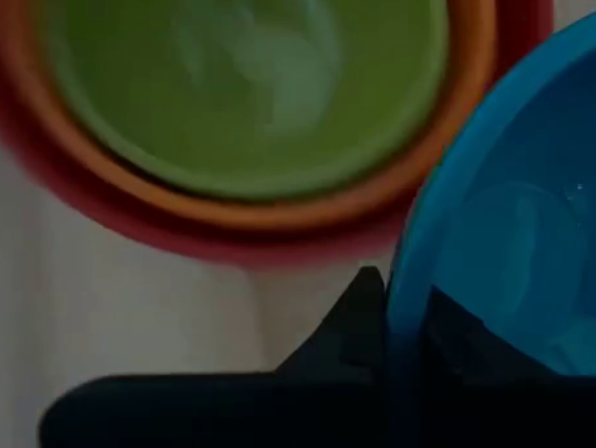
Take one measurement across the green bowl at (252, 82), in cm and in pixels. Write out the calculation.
Real size: about 16.4 cm
Edge pixels: (59, 88), (438, 88)
Apparent size = 438 - 59 = 379 px
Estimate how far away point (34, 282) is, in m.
0.243
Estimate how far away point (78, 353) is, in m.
0.239
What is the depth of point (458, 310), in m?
0.080
